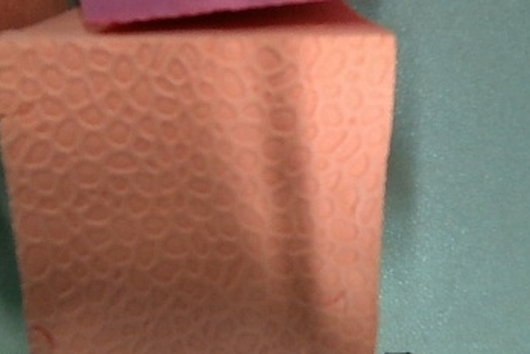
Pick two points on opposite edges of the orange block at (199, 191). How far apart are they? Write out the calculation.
True span ≈ 5.9 cm
Edges: (10, 195), (383, 189)
Span in pixels = √((383 − 10)² + (195 − 189)²) = 373 px
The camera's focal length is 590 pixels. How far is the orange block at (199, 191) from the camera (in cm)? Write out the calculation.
Distance = focal length × true span ÷ span in pixels = 590 × 5.9 ÷ 373 = 9.3 cm
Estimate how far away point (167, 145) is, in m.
0.090
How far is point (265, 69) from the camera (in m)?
0.088
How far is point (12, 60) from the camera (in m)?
0.086
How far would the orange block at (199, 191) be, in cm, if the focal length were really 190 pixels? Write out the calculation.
Distance = focal length × true span ÷ span in pixels = 190 × 5.9 ÷ 373 = 3.0 cm
